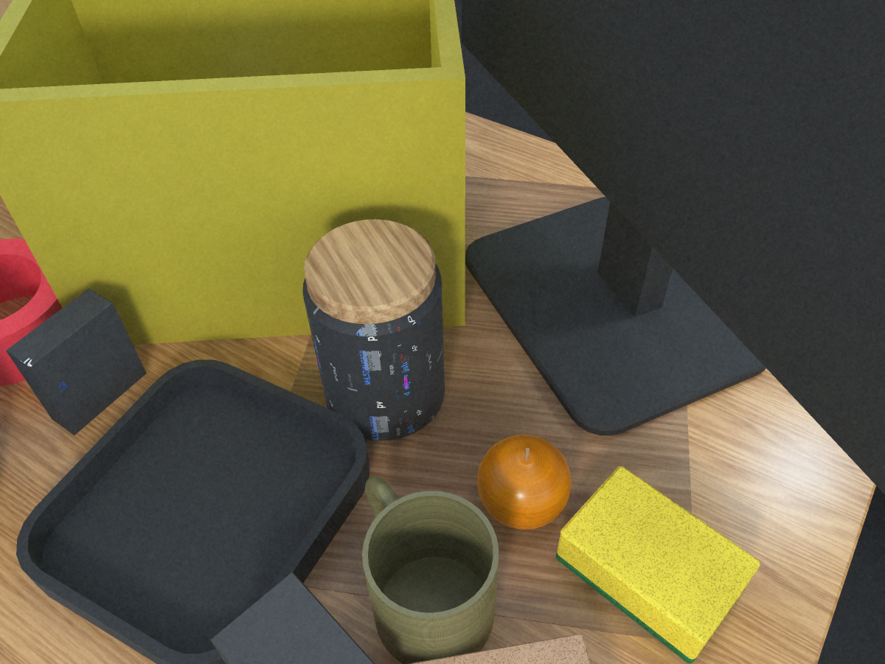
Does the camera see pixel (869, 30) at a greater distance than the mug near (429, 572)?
No.

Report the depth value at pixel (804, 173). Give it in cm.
40.2 cm.

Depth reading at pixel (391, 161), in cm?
51.7 cm.

